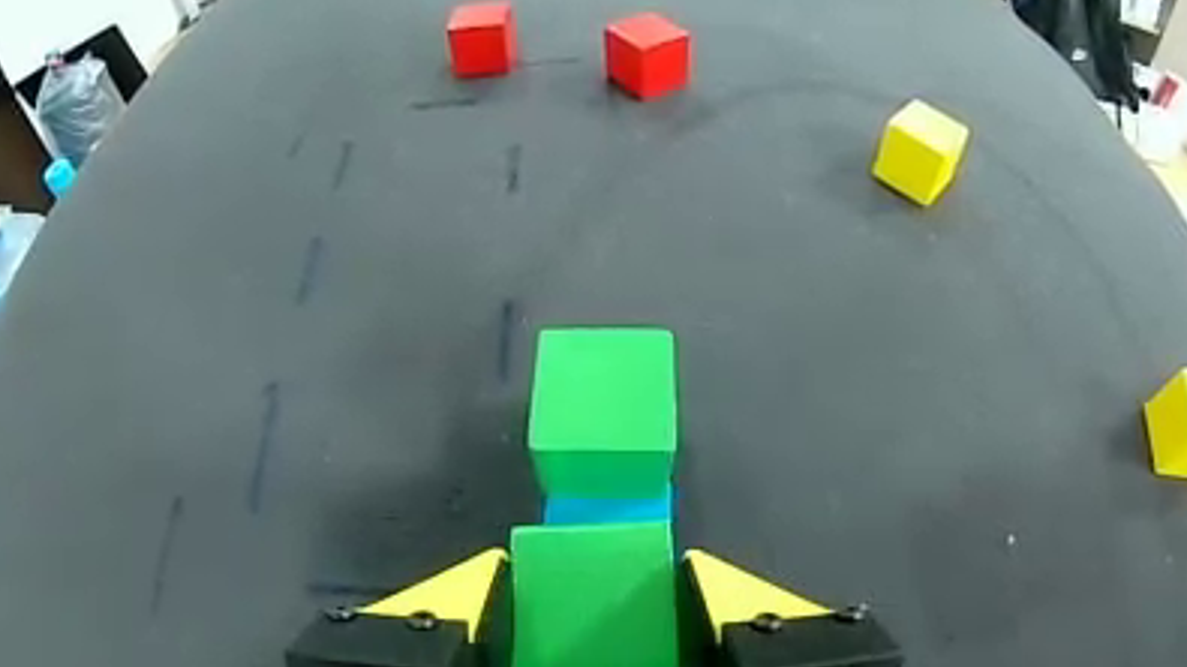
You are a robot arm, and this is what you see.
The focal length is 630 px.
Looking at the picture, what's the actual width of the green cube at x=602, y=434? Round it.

3 cm or so.

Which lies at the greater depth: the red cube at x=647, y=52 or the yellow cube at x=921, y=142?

Probably the red cube.

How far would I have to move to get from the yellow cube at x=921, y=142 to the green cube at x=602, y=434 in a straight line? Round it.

Around 20 cm.

